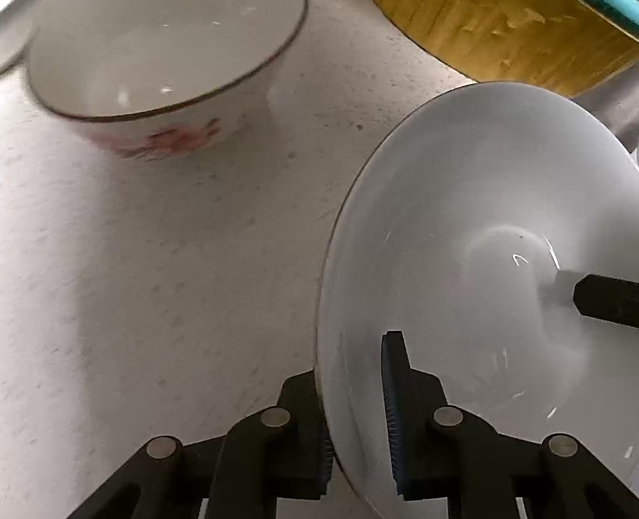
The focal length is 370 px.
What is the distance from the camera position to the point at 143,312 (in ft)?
0.441

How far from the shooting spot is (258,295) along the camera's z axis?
143 mm

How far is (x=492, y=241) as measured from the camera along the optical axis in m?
0.150

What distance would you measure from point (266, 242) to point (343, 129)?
6.4cm

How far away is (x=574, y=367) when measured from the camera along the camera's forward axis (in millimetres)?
145

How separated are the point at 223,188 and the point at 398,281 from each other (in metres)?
0.080

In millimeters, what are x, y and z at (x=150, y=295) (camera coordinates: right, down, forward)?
(-67, 14, 136)

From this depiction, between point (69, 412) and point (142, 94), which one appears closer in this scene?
point (69, 412)

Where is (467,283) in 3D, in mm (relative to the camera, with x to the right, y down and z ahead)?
(61, 10, 147)

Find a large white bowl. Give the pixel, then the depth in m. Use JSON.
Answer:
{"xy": [493, 249], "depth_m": 0.150}

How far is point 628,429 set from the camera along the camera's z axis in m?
0.120

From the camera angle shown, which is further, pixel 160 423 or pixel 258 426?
pixel 160 423

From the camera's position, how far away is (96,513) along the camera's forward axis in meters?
0.050

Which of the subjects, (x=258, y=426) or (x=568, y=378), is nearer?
(x=258, y=426)

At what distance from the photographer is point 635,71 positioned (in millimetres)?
411

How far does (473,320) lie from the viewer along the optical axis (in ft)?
0.480

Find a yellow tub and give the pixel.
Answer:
[493,13]

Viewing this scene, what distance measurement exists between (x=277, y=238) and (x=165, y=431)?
8.9 cm

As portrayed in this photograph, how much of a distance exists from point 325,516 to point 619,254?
0.176 meters
